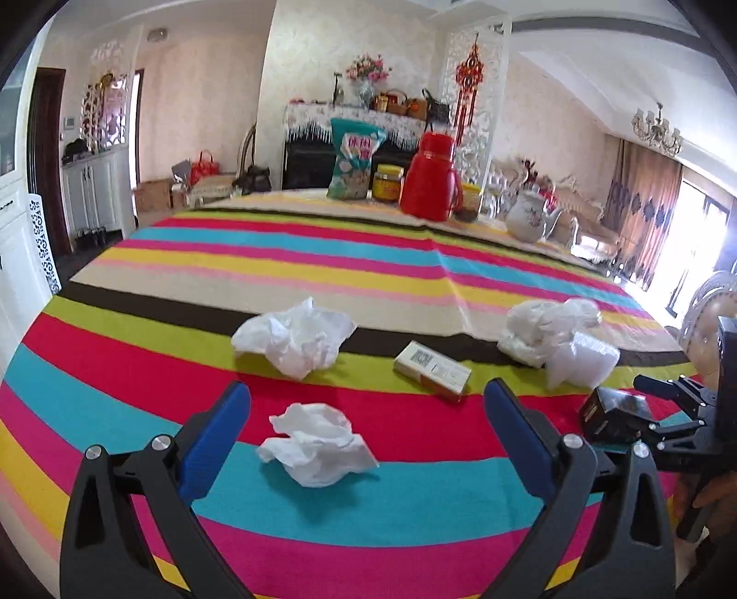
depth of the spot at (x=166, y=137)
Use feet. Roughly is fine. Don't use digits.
nine feet

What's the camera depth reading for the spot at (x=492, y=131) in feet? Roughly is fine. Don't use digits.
six feet

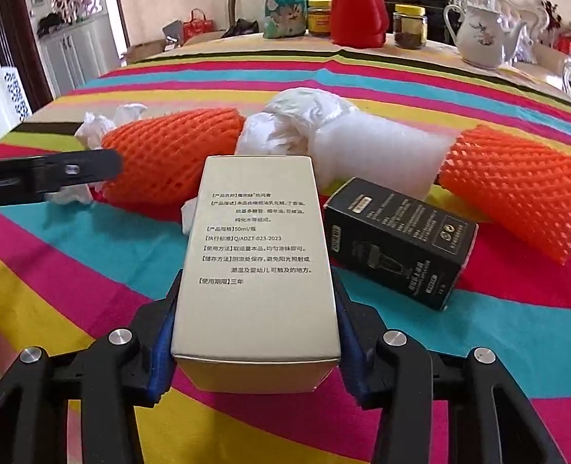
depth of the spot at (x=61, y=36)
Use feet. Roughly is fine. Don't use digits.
seven feet

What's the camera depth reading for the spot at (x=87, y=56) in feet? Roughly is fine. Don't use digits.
eight feet

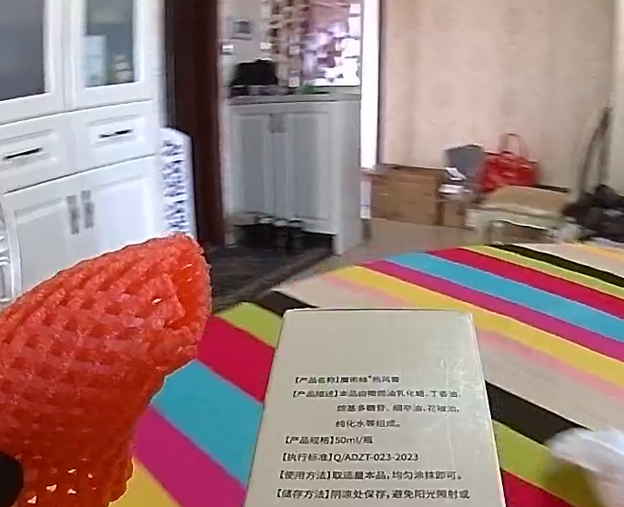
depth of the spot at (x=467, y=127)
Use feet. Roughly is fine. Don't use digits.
thirteen feet

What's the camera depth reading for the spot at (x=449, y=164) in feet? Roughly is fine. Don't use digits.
fourteen feet

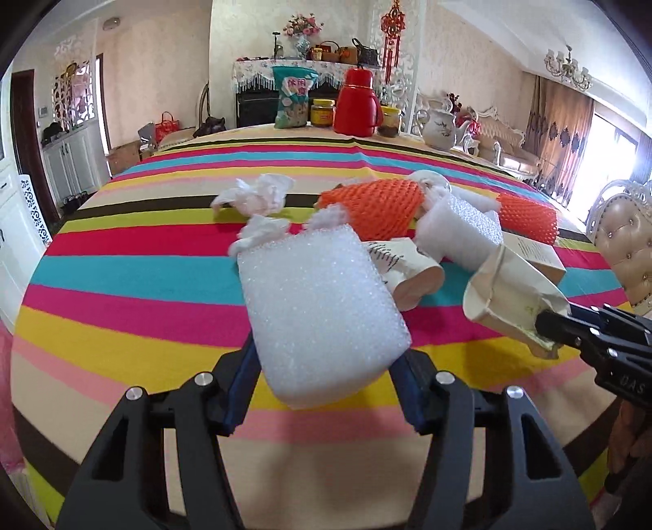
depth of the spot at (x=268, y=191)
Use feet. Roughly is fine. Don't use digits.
one foot

